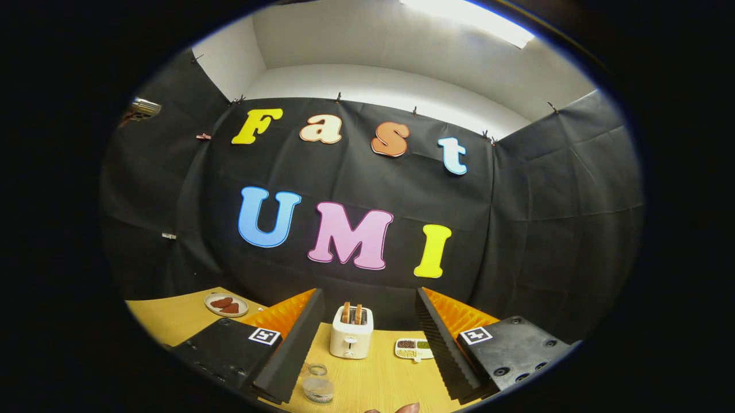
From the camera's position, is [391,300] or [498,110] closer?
[391,300]

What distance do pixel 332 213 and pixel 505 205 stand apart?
2.994ft

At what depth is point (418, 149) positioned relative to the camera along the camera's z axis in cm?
94.4

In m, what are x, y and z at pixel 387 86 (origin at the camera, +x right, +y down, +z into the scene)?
(0.125, -1.173, 1.178)

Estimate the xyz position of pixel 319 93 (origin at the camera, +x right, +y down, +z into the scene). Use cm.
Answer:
(-39.3, -102.8, 108.7)

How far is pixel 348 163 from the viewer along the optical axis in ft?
2.904

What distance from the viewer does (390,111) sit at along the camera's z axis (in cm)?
98.8

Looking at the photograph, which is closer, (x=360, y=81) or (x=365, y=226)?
(x=365, y=226)

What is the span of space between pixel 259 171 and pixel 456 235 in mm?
1073

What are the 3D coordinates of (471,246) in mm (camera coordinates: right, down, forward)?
(509, 194, 858)

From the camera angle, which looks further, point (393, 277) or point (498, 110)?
point (498, 110)

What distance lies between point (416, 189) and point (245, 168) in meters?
0.918

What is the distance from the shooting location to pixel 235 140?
0.855 metres

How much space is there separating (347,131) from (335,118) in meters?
0.145

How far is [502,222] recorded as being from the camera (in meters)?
0.845

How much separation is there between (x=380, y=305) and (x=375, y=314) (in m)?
0.059

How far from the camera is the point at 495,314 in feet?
2.258

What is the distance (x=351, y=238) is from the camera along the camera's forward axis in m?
0.812

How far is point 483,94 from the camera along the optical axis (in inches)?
53.30

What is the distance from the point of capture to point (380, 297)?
773 millimetres

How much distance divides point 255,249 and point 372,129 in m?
0.941
